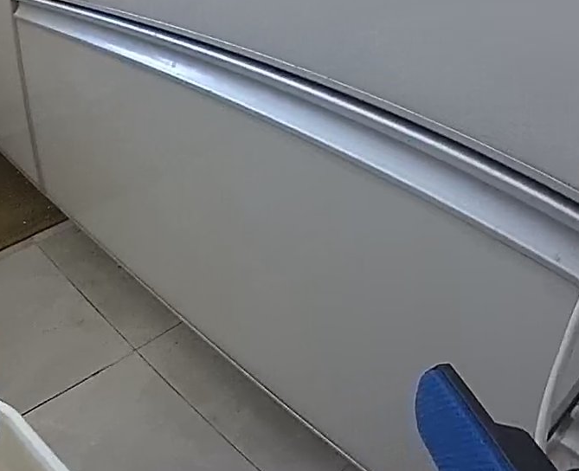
Of point (136, 167) and point (233, 177), which is a longer way from the camera?
point (136, 167)

Work out how far point (238, 189) is from the camera's viewpoint. (in cm) No need to be exact.
42cm

Tell me how far it is between point (369, 85) and point (577, 184). (in cm) No need to be exact.
13cm

Next: point (223, 211) or point (577, 184), which is closer to the camera?
point (577, 184)

Kindly provide the distance between point (458, 428) and point (136, 167). (in cm) No need to be exact.
48cm

i need the depth for point (458, 428)
(in cm) No need to be exact.
9cm

